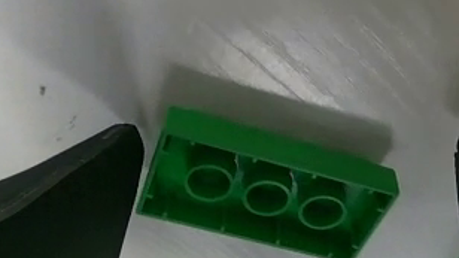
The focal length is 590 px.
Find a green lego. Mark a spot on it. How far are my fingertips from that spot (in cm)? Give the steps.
Where the fingertips would meet: at (286, 142), depth ≈ 14.9 cm
Green lego: at (225, 176), depth ≈ 15.8 cm
Ahead = object depth - fingertip depth = 15.8 - 14.9 = 0.9 cm
Right of the fingertips ≈ -1.7 cm
Down from the fingertips ≈ 1.0 cm
Distance = √(ahead² + right² + down²) = √(0.9² + (-1.7)² + 1.0²) = 2.2 cm
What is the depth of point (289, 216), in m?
0.17
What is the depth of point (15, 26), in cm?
13.8
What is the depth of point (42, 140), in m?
0.16
